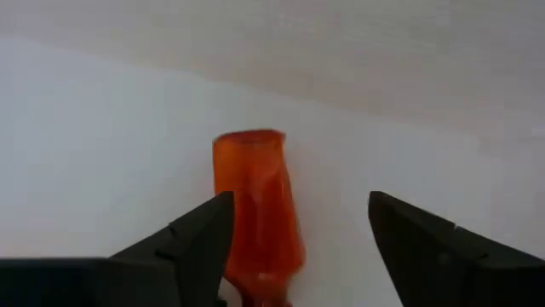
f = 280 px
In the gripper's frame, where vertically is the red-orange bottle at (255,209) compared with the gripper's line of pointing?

0.9 centimetres down

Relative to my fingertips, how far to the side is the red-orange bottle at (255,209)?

1.9 centimetres left

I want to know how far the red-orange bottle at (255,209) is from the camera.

12.1 centimetres

